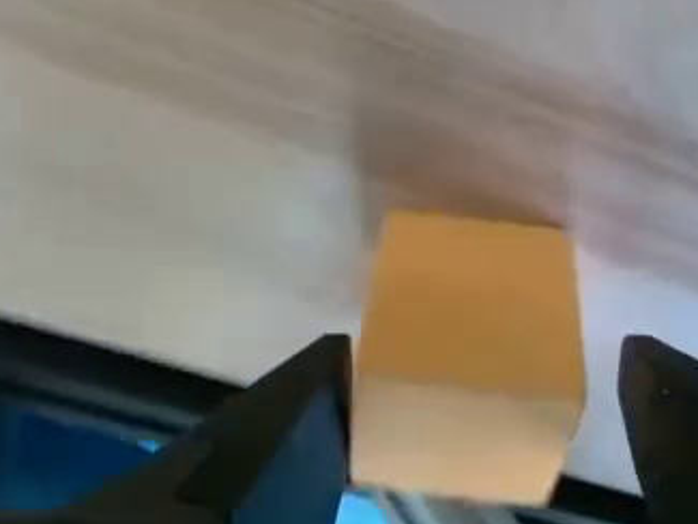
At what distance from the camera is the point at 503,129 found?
8.8cm

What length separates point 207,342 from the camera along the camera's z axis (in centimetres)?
13.8

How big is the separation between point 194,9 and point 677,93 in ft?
0.195

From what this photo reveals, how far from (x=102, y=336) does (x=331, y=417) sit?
0.073 metres

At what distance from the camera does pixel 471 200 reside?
0.098 meters

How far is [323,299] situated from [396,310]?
0.031 metres

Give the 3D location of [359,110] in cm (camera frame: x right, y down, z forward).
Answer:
(0.2, -2.0, 9.2)

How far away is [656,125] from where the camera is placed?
3.23 inches

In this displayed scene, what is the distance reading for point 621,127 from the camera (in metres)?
0.084

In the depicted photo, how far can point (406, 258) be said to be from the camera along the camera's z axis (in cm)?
9.8

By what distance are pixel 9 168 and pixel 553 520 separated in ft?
0.415

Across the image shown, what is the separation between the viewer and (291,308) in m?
0.125

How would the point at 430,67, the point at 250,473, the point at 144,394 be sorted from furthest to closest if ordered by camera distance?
1. the point at 144,394
2. the point at 430,67
3. the point at 250,473

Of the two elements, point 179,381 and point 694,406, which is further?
point 179,381

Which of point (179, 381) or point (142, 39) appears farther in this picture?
point (179, 381)

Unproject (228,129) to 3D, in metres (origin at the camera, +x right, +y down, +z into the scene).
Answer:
(-0.016, -0.019, 0.099)

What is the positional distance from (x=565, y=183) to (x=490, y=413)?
3.2 cm

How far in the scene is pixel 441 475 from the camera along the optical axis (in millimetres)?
96

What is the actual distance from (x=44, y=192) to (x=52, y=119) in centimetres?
1.7

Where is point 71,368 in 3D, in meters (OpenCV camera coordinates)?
(-0.056, 0.022, 0.150)

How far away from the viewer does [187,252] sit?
0.120m

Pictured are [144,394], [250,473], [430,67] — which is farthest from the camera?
[144,394]

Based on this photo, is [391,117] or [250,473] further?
[391,117]
